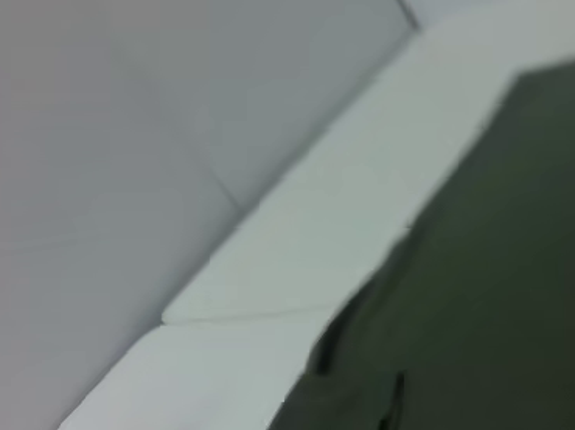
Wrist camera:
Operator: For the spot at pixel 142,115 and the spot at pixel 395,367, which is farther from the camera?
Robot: The spot at pixel 142,115 lies farther out.
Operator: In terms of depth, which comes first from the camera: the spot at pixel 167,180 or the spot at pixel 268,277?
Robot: The spot at pixel 268,277, by the look of it.
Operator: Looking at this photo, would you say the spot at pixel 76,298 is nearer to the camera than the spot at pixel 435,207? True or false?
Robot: false
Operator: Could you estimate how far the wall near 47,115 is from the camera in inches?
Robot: 40.3 inches from the camera.
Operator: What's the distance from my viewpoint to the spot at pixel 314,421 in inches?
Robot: Approximately 24.6 inches.
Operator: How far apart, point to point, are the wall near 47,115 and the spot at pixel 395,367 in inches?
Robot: Best guess: 21.8 inches.
